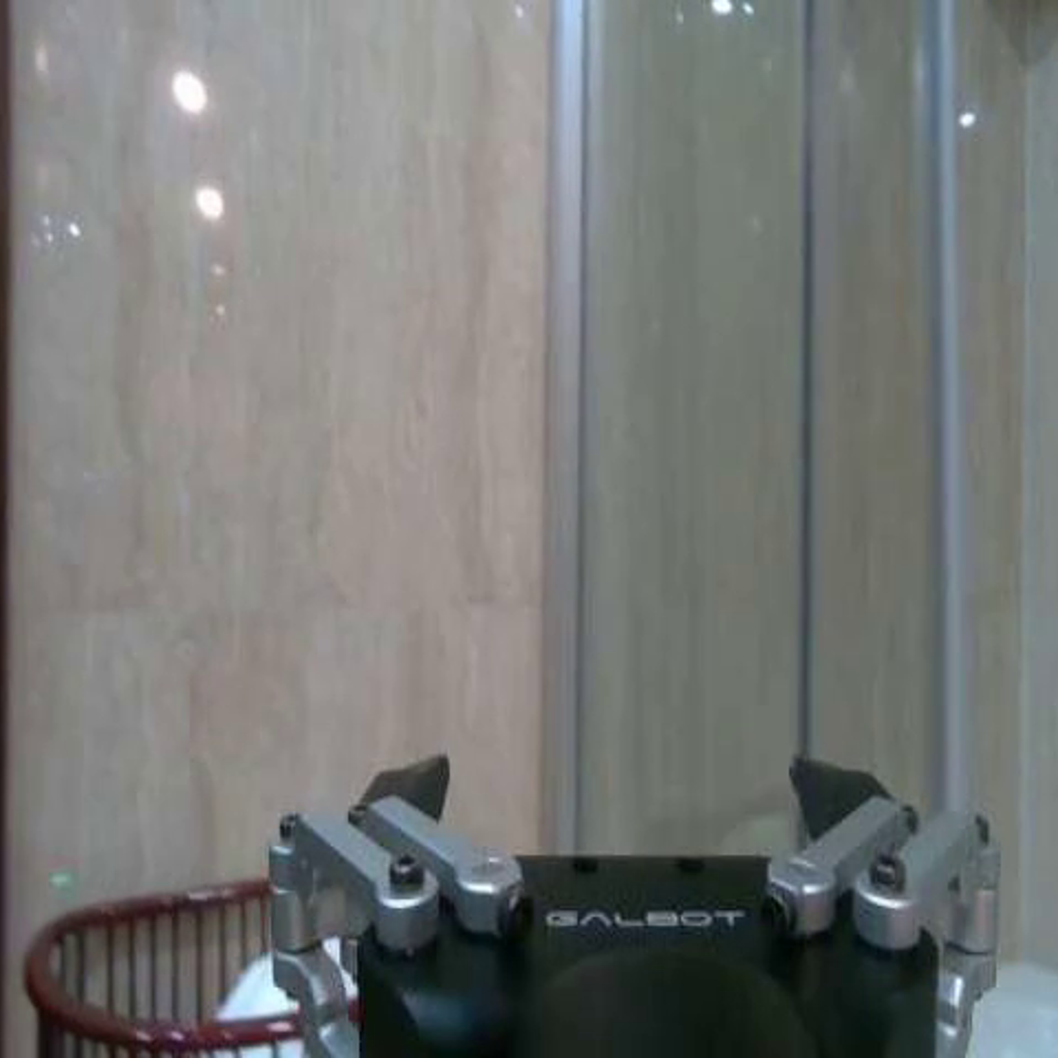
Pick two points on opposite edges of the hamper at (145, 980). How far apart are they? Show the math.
True size ≈ 18.1 cm
Edge pixels: (29, 998), (245, 966)
Size in pixels = √((245 − 29)² + (998 − 966)²) = 218 px
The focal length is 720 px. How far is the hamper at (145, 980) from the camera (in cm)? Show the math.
Depth = focal length × true size ÷ size in pixels = 720 × 18.1 ÷ 218 = 59.8 cm
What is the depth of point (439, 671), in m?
0.727
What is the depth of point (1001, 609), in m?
1.097
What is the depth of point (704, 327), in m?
0.790
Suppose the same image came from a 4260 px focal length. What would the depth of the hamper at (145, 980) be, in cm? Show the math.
Depth = focal length × true size ÷ size in pixels = 4260 × 18.1 ÷ 218 = 353.7 cm
